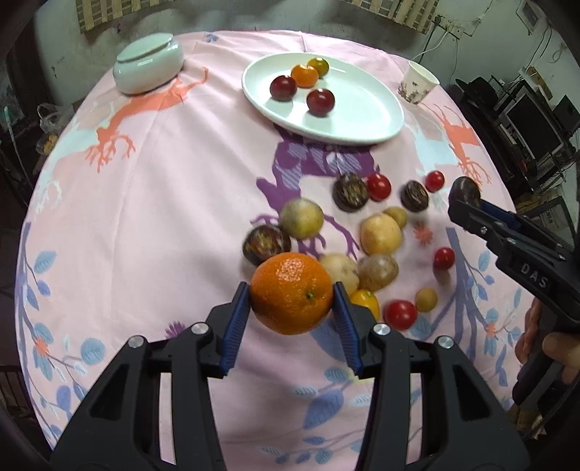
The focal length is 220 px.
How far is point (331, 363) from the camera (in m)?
0.177
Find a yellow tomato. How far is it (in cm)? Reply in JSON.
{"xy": [363, 298], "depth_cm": 17.3}
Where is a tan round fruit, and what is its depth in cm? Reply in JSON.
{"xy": [381, 236], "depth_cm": 20.2}
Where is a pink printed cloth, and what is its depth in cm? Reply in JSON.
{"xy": [152, 190], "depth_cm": 20.9}
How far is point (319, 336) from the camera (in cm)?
18.6
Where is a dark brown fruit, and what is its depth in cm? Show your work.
Pixel: (266, 241)
Endpoints: (243, 252), (285, 233)
Size in the image = sqrt((285 - 243)^2 + (252 - 233)^2) = 46 px
Actual size ≈ 4.1 cm
Distance from the camera = focal length * actual size / size in the image = 220 * 4.1 / 46 = 19.6 cm
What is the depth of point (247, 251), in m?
0.191
